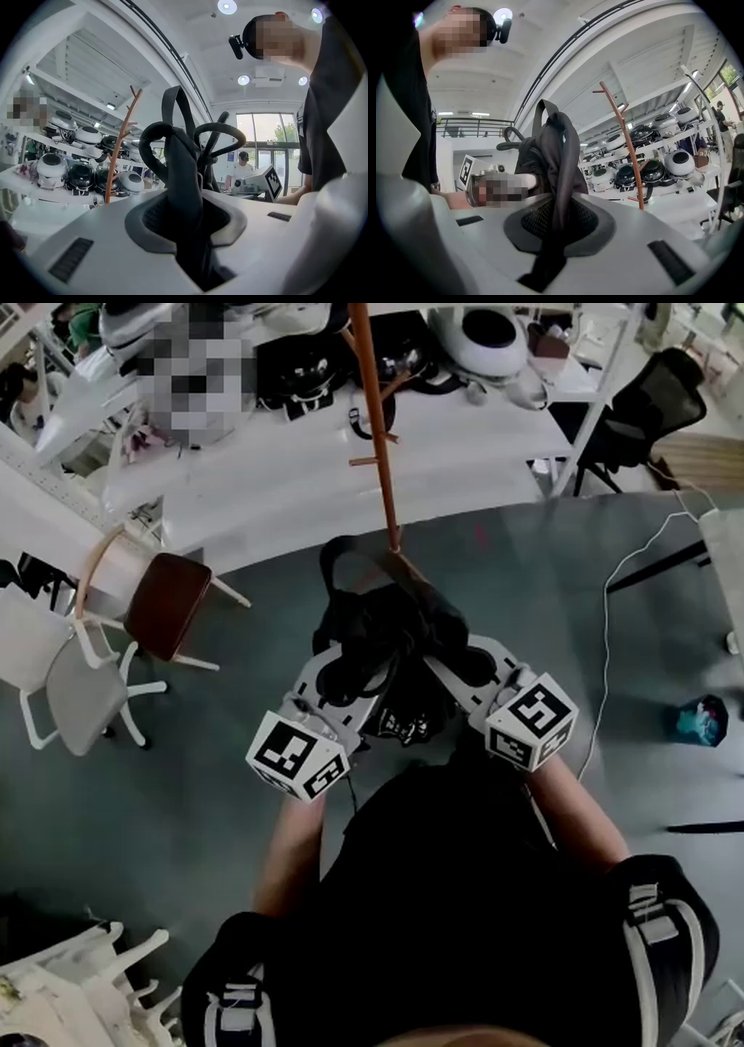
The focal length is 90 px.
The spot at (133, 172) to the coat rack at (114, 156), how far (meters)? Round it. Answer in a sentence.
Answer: That's roughly 0.8 m.
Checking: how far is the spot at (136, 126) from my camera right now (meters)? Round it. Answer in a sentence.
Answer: The spot at (136, 126) sits about 0.9 m away.
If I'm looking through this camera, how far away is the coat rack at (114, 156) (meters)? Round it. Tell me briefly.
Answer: 0.5 m, roughly.
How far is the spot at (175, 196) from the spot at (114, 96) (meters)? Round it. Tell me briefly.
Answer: Best guess: 3.0 m.
